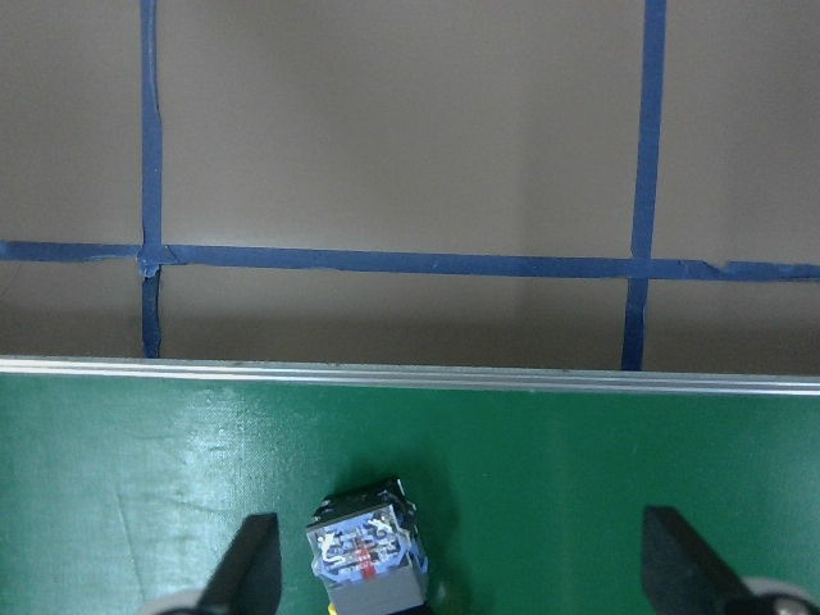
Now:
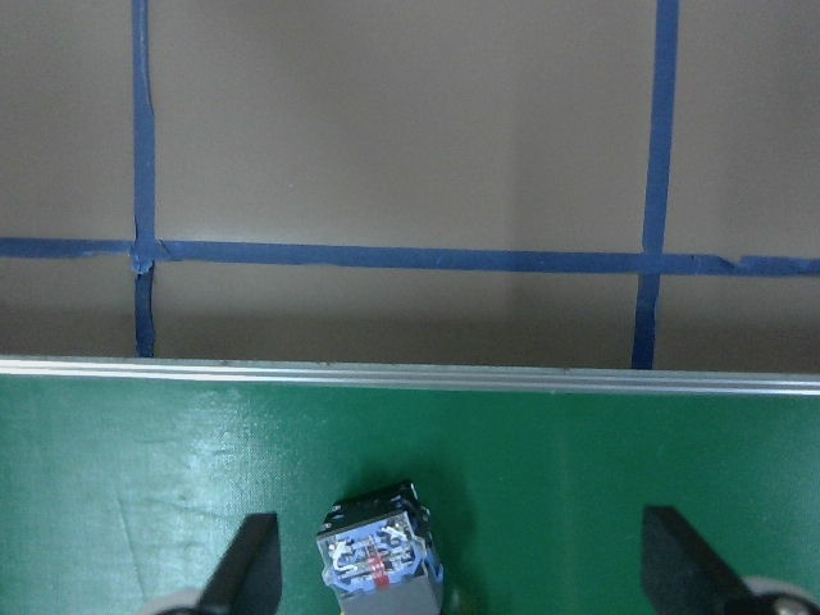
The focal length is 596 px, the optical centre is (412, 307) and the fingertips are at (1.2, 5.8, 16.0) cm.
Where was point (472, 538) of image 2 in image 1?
[457, 533]
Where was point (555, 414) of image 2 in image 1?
[546, 413]
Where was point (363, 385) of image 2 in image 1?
[353, 383]
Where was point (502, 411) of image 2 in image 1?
[491, 410]
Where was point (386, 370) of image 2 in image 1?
[379, 371]
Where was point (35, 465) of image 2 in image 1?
[37, 460]
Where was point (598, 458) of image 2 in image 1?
[588, 456]
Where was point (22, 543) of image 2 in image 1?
[24, 536]
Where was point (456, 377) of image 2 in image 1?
[447, 377]
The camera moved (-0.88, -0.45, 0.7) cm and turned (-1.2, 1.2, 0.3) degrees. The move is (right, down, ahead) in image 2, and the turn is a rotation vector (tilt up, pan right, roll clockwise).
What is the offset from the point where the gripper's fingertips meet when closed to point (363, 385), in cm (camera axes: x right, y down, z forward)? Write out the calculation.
In image 1: (353, 383)
Lens distortion: small
Without the rotation = (353, 383) rotated by (1.2, -1.2, -0.3) degrees = (341, 371)
Parallax in x = 341 - 363 = -22 px
Pixels from centre = 341 - 412 = -71 px
Depth = (focal length * move right - pixels from centre * move ahead) / parallax = (596 * (-0.88) - (-71) * 0.7) / (-22) = (-524.48 - (-49.7)) / (-22) = -474.78 / (-22) = 21.6 cm
Right of the camera = (x - centre x) * depth / focal length = (363 - 412) * 21.6 / 596 = -1.8 cm
Down from the camera = (y - centre y) * depth / focal length = (385 - 307) * 21.6 / 596 = 2.8 cm
Offset = (right, down, depth) - fingertips = (-1.8, 2.8, 21.6) - (1.2, 5.8, 16.0) = (-3.0, -3.0, 5.6) cm
Would the fingertips close on that exact spot? no
